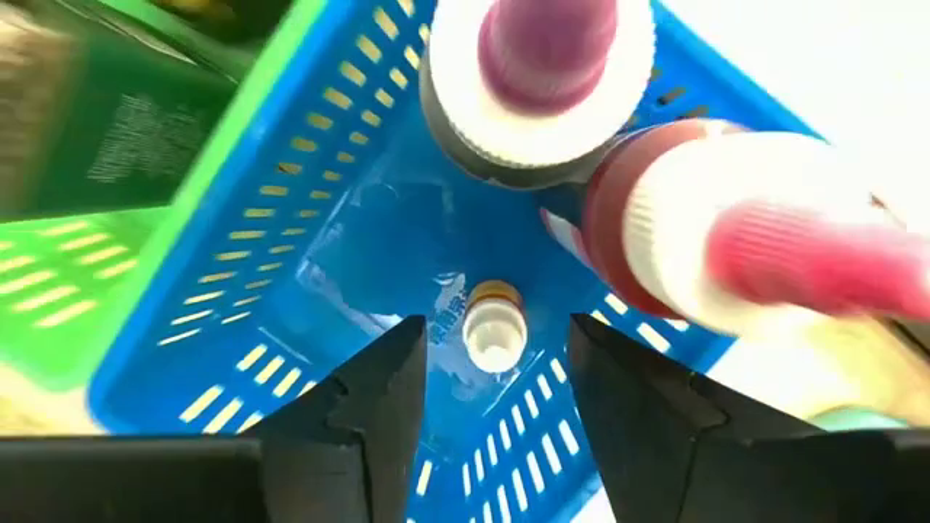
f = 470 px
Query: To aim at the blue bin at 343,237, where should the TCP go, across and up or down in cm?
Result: 5.1 cm left; 0.6 cm up.
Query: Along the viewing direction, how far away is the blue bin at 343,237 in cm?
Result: Around 16.1 cm.
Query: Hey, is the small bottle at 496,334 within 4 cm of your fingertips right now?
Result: Yep.
